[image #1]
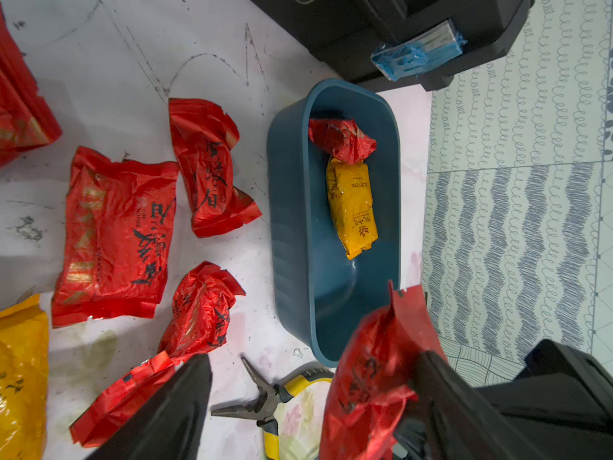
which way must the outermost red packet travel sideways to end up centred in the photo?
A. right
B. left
A
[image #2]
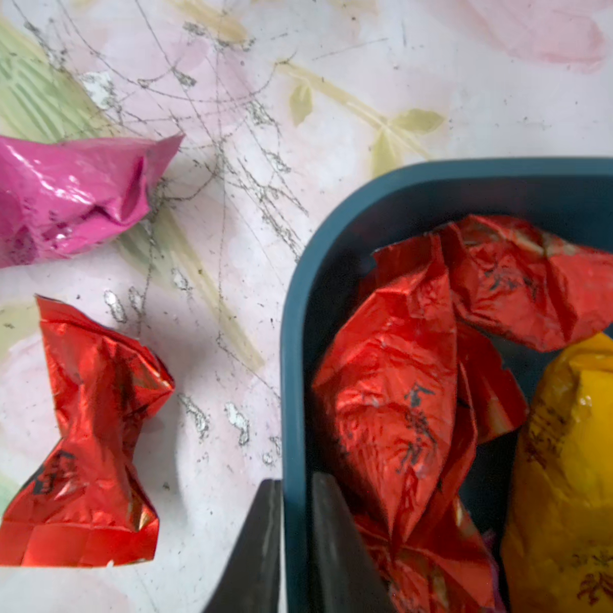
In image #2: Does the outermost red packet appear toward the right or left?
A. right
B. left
B
